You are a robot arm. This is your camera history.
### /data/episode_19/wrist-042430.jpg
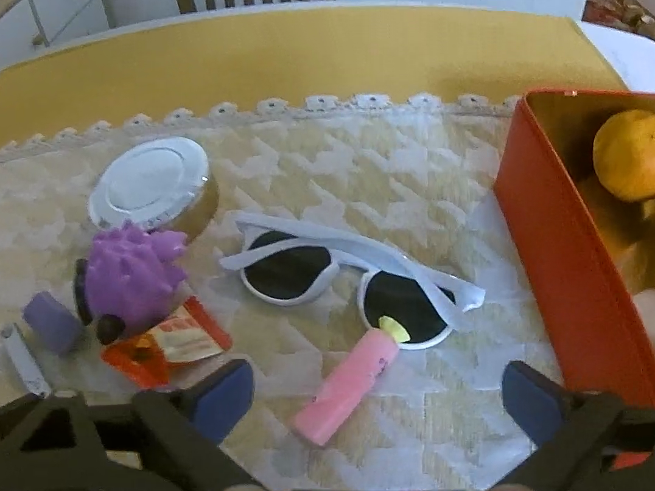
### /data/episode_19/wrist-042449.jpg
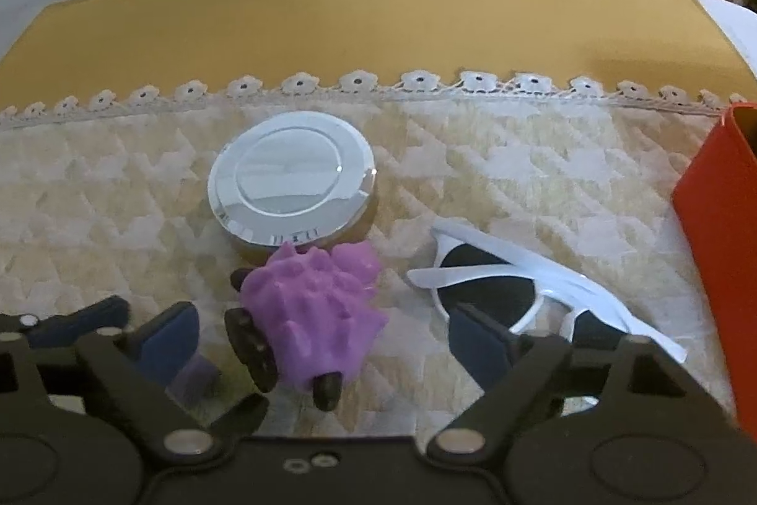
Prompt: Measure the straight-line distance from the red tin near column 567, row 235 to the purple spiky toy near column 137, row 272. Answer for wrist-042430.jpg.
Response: Roughly 0.181 meters in a straight line.

